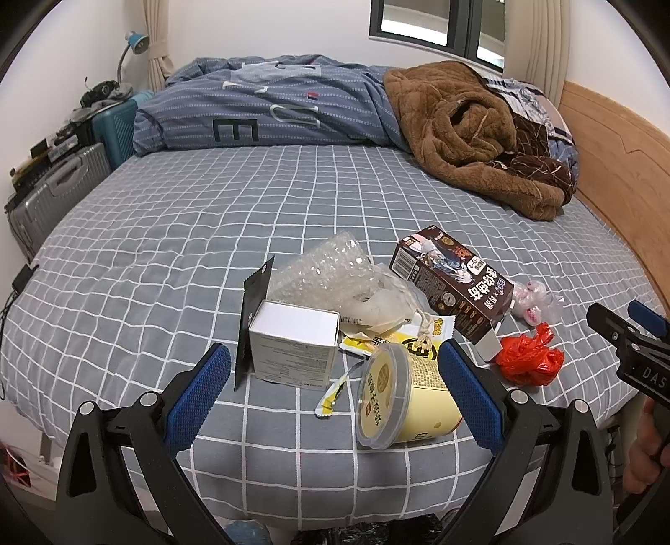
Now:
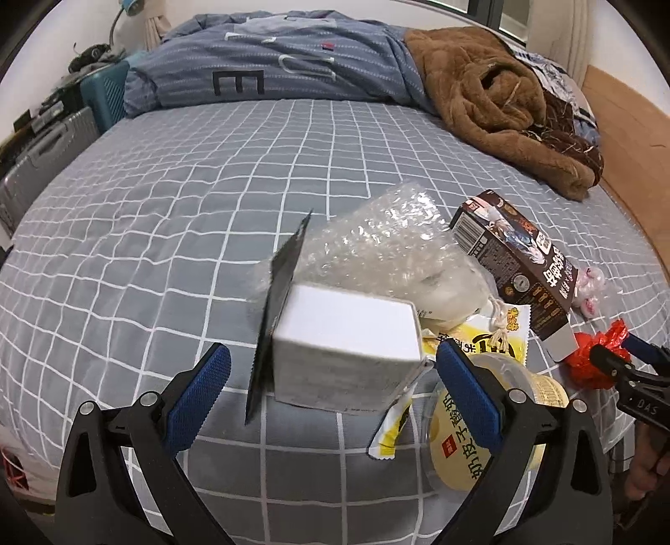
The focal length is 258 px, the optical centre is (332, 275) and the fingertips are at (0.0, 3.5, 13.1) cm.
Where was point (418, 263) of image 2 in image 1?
[348, 286]
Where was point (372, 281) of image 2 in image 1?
[318, 299]
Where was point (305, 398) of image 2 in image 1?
[273, 375]
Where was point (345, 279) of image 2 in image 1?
[300, 298]
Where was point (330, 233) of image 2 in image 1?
[291, 268]
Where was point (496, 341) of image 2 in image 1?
[421, 343]
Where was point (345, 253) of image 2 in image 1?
[299, 280]
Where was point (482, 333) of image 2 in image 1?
[411, 337]
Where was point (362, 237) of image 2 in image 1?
[310, 271]
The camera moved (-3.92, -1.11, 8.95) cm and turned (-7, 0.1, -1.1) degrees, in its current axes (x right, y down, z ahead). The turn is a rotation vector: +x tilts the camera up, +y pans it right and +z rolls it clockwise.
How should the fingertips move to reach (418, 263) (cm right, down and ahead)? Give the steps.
Same point in image 1: (348, 286)
Lens distortion: small
Without the rotation = (348, 286) rotated by (7, -0.1, 1.1) degrees = (348, 255)
Parallax in x = 348 − 418 = -70 px
Pixels from centre = 348 − 332 = 16 px
Depth = (focal length × move right − pixels from centre × move ahead) / parallax = (258 × (-3.92) − 16 × 8.95) / (-70) = (-1011.36 − 143.2) / (-70) = -1154.56 / (-70) = 16.5 cm
Right of the camera = (x − centre x) × depth / focal length = (418 − 332) × 16.5 / 258 = 5.5 cm
Down from the camera = (y − centre y) × depth / focal length = (263 − 275) × 16.5 / 258 = -0.8 cm
From the fingertips = (right, down, depth) − fingertips = (5.5, -0.8, 16.5) − (0.0, 3.5, 13.1) = (5.5, -4.3, 3.4) cm
Between the fingers? no
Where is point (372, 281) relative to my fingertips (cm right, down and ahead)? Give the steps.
Same point in image 1: (318, 299)
Lens distortion: small
Without the rotation = (318, 299) rotated by (7, -0.1, 1.1) degrees = (317, 267)
Parallax in x = 317 − 372 = -55 px
Pixels from centre = 317 − 332 = -15 px
Depth = (focal length × move right − pixels from centre × move ahead) / parallax = (258 × (-3.92) − (-15) × 8.95) / (-55) = (-1011.36 − (-134.25)) / (-55) = -877.11 / (-55) = 15.9 cm
Right of the camera = (x − centre x) × depth / focal length = (372 − 332) × 15.9 / 258 = 2.5 cm
Down from the camera = (y − centre y) × depth / focal length = (281 − 275) × 15.9 / 258 = 0.4 cm
From the fingertips = (right, down, depth) − fingertips = (2.5, 0.4, 15.9) − (0.0, 3.5, 13.1) = (2.5, -3.1, 2.8) cm
Between the fingers? no
